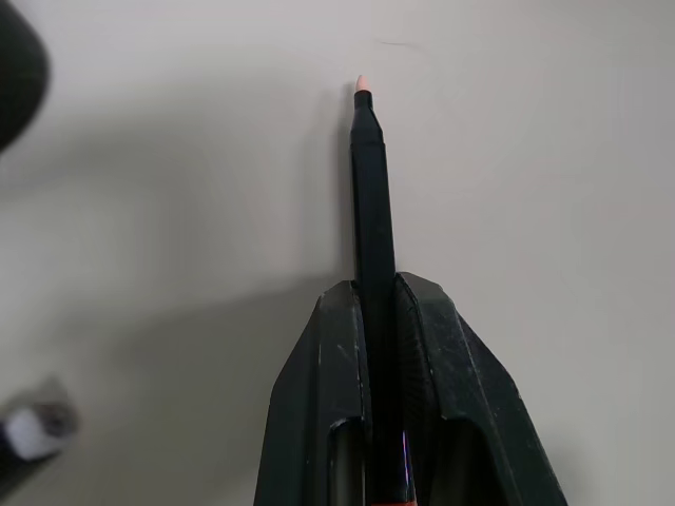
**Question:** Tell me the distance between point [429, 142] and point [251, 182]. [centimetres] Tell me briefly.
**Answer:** That's roughly 4.8 centimetres.

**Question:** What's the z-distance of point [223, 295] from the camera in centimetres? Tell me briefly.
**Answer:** It's about 10.0 centimetres away.

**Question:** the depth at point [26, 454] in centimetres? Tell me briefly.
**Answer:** Point [26, 454] sits about 9.0 centimetres away.

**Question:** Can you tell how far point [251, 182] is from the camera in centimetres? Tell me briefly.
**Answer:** It's roughly 10.9 centimetres from the lens.

